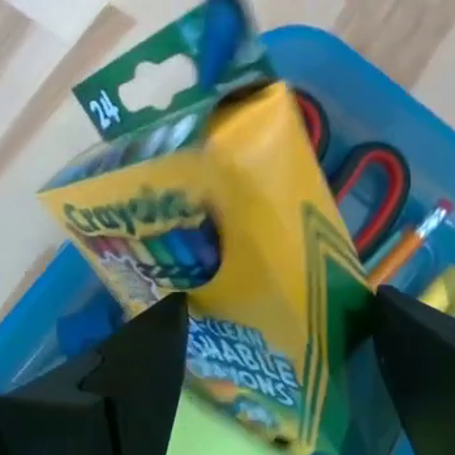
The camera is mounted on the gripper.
[request] how far to strafe and how far to raise or lower to aim at the green-yellow crayon box at column 206, row 261
Answer in millimeters. Roughly is fine.
[reply] Translate 17 mm left and 19 mm up.
[request] You're trying to reach the pencil at column 419, row 234. Move left or right?
[reply] My answer: right.
